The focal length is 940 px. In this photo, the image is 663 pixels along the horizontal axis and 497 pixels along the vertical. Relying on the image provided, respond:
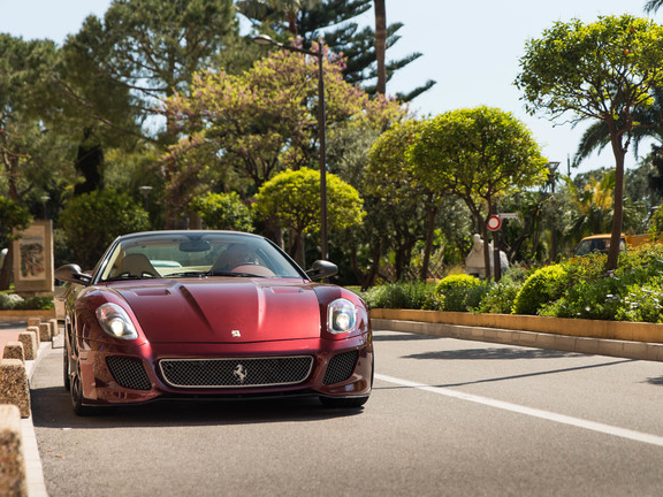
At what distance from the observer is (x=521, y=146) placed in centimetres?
2048

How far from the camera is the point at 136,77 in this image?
43751 millimetres

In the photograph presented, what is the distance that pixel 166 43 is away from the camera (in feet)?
140

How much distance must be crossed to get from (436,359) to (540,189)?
38.1 meters

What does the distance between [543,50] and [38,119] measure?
35.8 m

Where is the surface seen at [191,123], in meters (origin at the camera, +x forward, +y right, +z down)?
(38.36, -5.70, -5.09)

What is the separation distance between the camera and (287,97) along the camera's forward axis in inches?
1458

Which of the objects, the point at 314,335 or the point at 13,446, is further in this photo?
the point at 314,335

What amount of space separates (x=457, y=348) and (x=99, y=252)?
38.5 m

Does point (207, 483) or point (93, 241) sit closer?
point (207, 483)

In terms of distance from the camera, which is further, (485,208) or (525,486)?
(485,208)

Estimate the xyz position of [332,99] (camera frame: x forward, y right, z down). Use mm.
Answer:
(38191, 24, -6065)

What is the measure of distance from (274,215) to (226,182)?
12.4m

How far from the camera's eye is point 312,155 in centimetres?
3826

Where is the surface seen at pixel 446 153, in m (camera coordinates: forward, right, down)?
(20.42, 2.50, -2.07)

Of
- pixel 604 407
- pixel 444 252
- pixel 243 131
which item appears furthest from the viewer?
pixel 444 252

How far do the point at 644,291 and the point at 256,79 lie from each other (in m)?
27.4

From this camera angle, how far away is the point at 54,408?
289 inches

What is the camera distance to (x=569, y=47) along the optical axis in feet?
48.5

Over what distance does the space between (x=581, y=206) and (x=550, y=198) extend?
3.55 metres

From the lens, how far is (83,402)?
6.38m

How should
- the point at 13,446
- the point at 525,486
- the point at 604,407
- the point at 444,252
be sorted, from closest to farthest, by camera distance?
the point at 13,446, the point at 525,486, the point at 604,407, the point at 444,252

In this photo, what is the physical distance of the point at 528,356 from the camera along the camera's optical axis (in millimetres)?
12302
